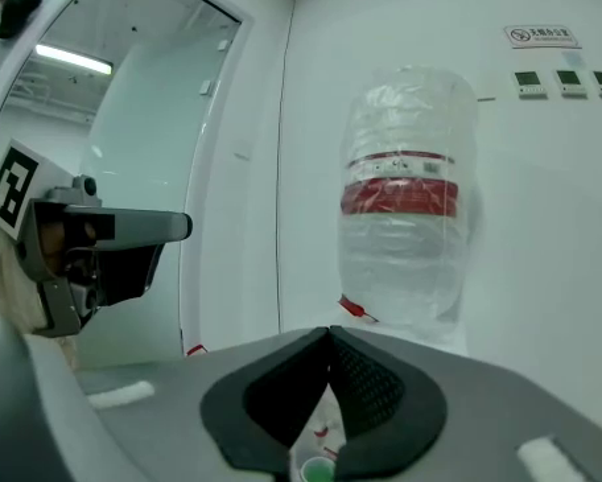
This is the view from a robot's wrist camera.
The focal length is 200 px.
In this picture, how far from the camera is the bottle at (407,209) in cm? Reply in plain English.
The camera is 26.6 cm from the bottle at (407,209).

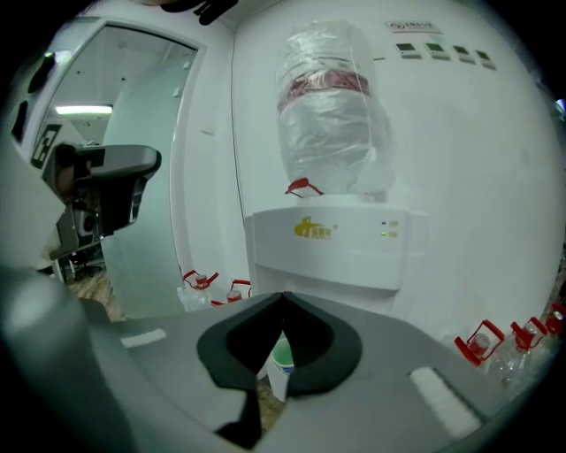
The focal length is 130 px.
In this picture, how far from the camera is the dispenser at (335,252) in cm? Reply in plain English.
The camera is 17.7 cm from the dispenser at (335,252).

